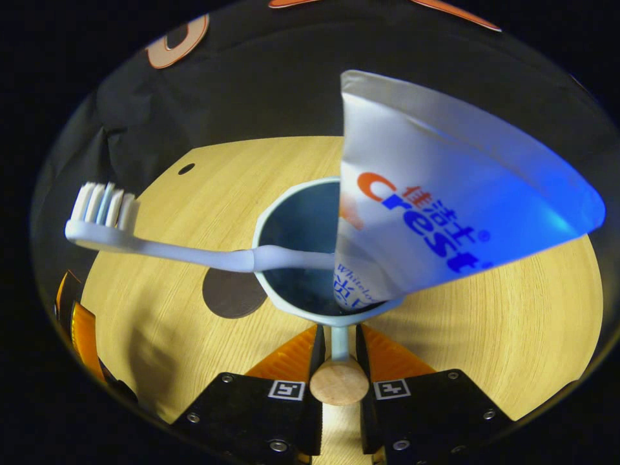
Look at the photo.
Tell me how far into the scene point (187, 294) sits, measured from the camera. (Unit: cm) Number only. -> 29.6
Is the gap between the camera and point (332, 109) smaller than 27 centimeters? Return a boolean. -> False
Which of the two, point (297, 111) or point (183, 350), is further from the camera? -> point (297, 111)
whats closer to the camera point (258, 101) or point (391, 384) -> point (391, 384)
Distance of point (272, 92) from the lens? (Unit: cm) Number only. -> 38.6
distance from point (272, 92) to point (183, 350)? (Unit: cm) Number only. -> 61.9
